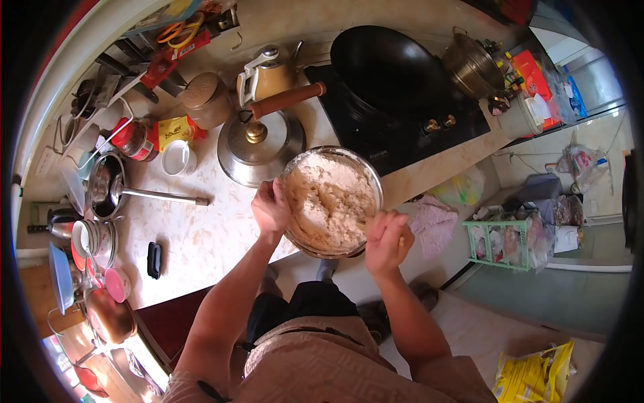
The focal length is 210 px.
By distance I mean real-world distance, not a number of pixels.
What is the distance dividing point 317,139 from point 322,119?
6.8 cm

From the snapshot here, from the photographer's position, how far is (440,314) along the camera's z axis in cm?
80.1

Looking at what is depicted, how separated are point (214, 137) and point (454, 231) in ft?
4.717

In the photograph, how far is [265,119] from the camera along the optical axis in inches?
21.67

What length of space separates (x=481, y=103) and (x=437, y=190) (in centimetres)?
71.6

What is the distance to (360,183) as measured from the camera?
18.78 inches

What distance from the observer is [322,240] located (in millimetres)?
462

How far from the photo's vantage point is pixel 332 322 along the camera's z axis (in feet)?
1.409

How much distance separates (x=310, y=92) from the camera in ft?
1.185

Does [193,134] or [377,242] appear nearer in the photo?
[377,242]

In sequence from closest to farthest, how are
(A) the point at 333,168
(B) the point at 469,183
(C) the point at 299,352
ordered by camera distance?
(C) the point at 299,352 < (A) the point at 333,168 < (B) the point at 469,183

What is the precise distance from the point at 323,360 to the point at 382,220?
9.12 inches

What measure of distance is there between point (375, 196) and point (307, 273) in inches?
38.63

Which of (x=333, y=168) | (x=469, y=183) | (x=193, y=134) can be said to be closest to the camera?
(x=333, y=168)

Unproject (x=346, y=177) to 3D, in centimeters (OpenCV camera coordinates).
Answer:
(4.4, -5.4, 46.0)

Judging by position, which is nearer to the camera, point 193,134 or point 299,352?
point 299,352

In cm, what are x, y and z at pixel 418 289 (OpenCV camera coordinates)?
(57.4, 54.8, 110.9)

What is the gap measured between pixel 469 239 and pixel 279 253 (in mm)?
1263

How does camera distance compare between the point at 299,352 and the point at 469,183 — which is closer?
the point at 299,352

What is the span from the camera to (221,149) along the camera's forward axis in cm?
46.7

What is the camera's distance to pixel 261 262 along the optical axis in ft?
1.122

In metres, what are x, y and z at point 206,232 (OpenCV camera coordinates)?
(-0.322, 0.084, 0.486)

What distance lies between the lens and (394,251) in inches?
10.12
